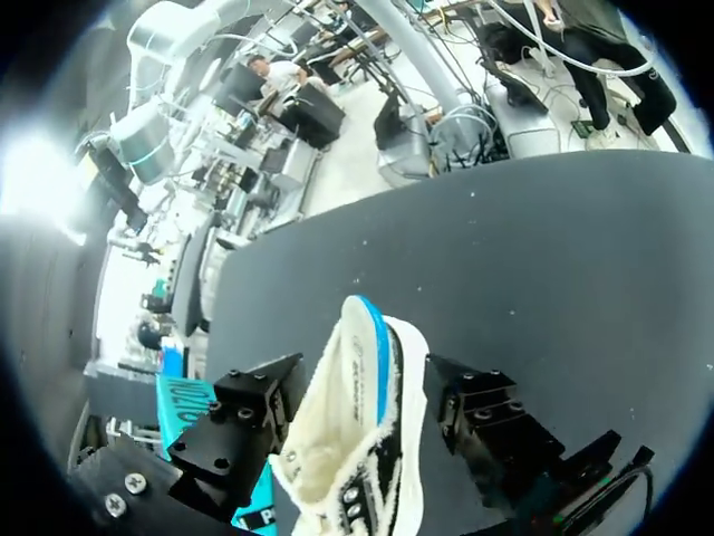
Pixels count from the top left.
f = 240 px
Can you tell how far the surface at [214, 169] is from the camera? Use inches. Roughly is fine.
Approximately 106 in.
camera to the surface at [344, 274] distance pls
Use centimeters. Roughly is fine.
Approximately 27 cm.
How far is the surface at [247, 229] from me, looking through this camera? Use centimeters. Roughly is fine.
Approximately 249 cm.
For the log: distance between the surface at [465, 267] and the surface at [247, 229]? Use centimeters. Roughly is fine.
Approximately 278 cm.
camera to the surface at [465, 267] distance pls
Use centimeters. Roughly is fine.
Approximately 18 cm.
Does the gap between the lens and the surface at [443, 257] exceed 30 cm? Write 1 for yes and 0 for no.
0
